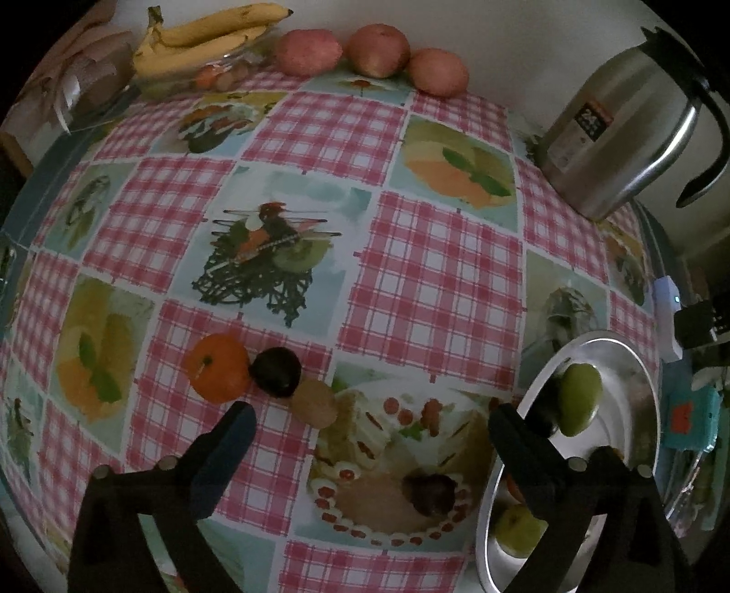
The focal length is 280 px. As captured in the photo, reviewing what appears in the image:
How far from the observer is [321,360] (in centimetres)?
15.9

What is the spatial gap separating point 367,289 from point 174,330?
0.425 ft

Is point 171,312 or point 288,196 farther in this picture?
point 288,196

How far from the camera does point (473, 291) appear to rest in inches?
7.21

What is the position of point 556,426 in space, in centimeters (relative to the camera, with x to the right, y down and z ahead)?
(12.6, 7.1, 14.8)

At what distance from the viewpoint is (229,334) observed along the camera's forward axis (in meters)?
0.155

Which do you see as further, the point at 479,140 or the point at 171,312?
the point at 479,140

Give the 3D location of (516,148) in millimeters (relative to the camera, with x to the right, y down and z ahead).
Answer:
(167, -196, 243)

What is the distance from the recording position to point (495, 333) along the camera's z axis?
0.586 feet

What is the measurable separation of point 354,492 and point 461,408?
83 millimetres

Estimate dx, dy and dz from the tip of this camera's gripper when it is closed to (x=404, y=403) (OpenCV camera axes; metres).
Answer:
(0.021, 0.013, 0.029)

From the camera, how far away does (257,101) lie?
20.8 centimetres

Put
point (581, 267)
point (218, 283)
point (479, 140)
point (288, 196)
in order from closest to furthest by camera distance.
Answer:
point (218, 283), point (288, 196), point (581, 267), point (479, 140)

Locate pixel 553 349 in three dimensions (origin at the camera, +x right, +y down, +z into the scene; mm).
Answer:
(142, 22, 183)

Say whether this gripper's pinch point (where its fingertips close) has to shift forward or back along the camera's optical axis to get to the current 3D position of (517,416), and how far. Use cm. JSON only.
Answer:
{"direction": "back", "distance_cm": 4.2}

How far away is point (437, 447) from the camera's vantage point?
15.5cm

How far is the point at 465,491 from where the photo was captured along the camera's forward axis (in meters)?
0.150

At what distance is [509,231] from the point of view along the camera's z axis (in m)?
0.203

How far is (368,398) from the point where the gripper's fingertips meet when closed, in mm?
29

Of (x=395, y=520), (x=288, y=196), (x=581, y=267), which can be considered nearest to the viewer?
(x=395, y=520)

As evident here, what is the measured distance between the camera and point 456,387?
0.543 feet

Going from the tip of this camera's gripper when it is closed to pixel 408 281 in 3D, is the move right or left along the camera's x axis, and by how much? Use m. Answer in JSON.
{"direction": "right", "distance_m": 0.025}

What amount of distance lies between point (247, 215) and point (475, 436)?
8.45 inches

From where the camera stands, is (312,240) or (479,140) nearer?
(312,240)

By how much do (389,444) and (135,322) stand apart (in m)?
0.189

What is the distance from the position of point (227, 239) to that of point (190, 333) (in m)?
0.068
